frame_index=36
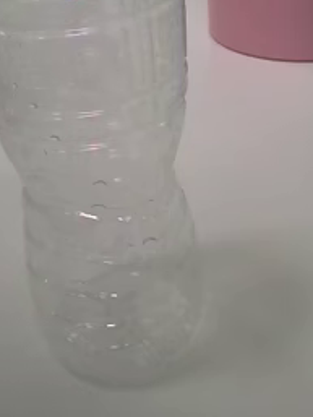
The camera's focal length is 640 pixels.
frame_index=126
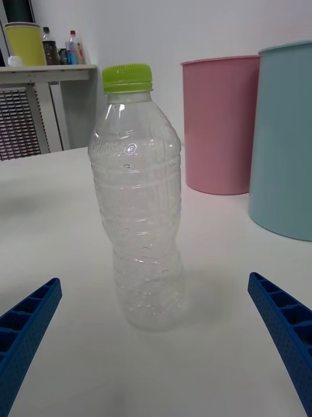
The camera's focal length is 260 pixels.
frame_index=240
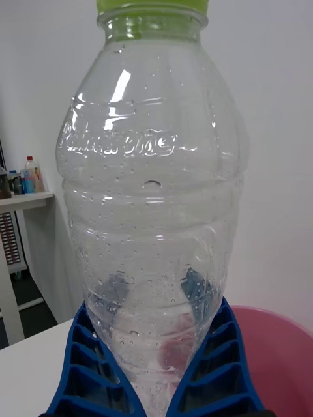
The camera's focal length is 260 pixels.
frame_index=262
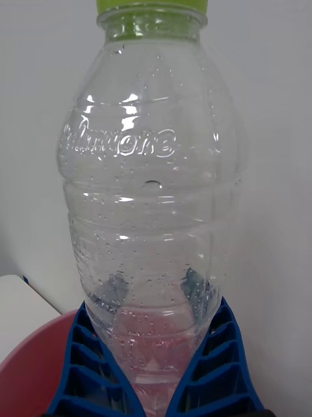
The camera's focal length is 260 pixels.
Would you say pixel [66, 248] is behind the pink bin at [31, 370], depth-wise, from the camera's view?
yes

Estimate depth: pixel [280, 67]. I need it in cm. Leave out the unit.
21.2

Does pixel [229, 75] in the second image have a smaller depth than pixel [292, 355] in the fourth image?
no

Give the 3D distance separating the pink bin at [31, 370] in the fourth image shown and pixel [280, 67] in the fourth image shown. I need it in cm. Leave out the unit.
34.2

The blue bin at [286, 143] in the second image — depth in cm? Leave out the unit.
29.4

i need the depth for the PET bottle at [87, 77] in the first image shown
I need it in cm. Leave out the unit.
16.6

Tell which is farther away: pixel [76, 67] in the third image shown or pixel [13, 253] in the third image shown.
pixel [13, 253] in the third image shown

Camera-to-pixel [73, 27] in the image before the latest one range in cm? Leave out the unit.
76.8

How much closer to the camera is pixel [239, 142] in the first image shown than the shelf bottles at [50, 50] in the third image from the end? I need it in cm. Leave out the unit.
98.0

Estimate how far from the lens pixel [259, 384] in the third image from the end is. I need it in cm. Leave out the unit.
17.5

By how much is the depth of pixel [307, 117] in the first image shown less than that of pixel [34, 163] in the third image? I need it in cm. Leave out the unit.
112.3

